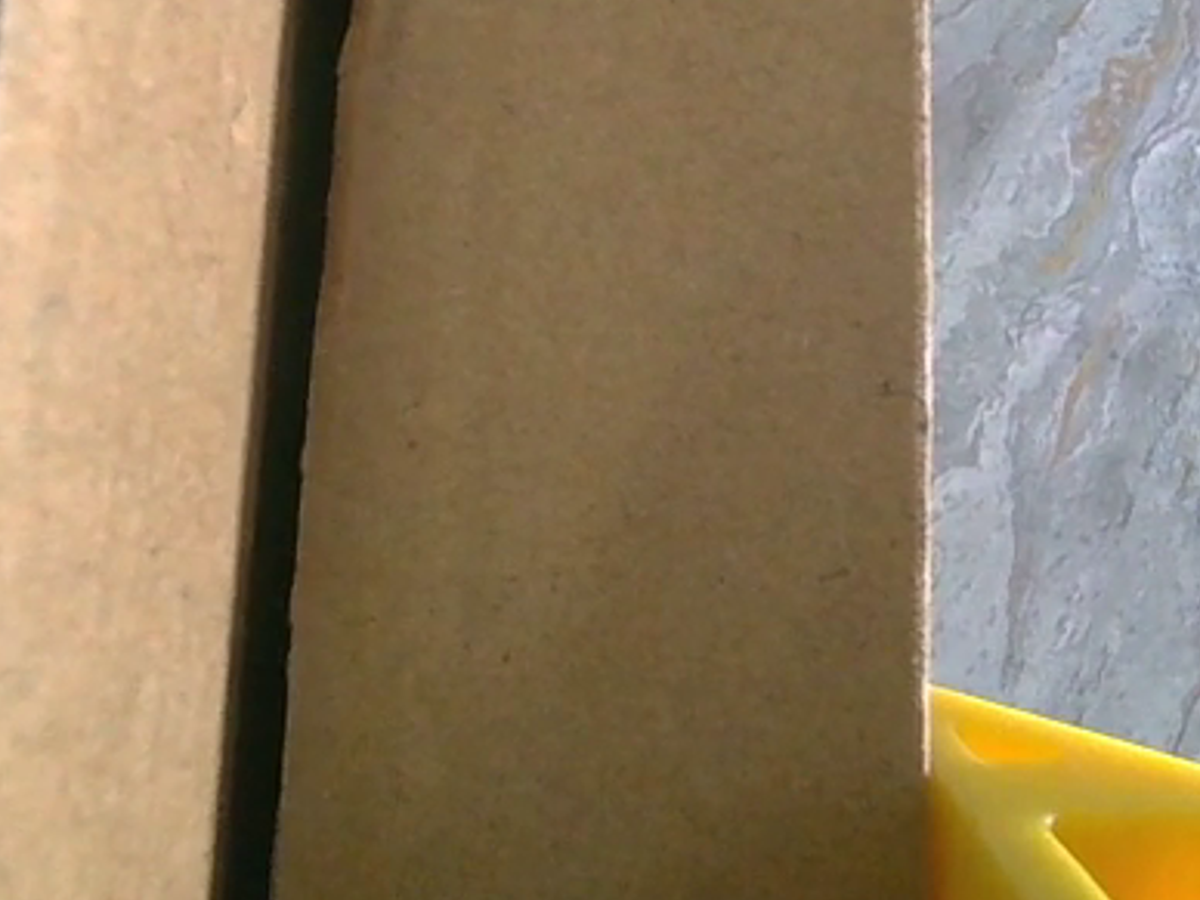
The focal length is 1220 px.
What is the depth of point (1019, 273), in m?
0.253
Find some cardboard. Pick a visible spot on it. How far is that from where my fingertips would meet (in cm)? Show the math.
Where the fingertips would meet: pixel (545, 758), depth ≈ 9.3 cm
Cardboard: pixel (607, 796), depth ≈ 6.9 cm
Ahead = object depth - fingertip depth = 6.9 - 9.3 = -2.4 cm
Right of the fingertips ≈ 0.3 cm
Down from the fingertips ≈ -0.7 cm
Distance = √(ahead² + right² + down²) = √((-2.4)² + 0.3² + (-0.7)²) = 2.5 cm
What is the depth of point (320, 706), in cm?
6.9
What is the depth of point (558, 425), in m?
0.072
